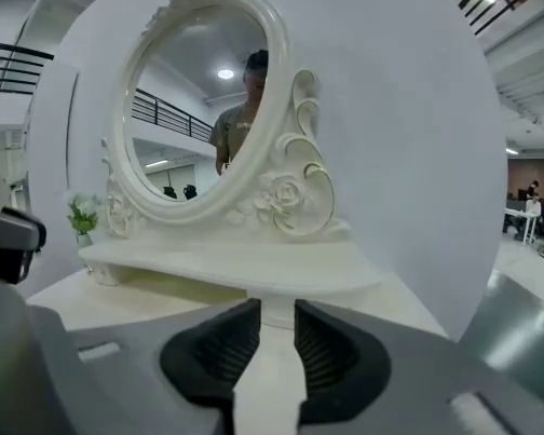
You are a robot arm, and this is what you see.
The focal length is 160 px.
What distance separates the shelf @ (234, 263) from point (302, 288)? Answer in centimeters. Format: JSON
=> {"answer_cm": 12.0}
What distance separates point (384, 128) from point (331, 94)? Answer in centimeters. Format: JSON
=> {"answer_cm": 12.6}
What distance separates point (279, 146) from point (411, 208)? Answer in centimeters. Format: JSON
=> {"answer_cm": 30.7}
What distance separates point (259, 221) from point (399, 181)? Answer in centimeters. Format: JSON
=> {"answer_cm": 30.1}
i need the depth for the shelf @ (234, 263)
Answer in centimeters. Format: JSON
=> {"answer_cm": 25.3}
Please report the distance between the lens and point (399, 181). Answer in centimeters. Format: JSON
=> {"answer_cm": 27.7}
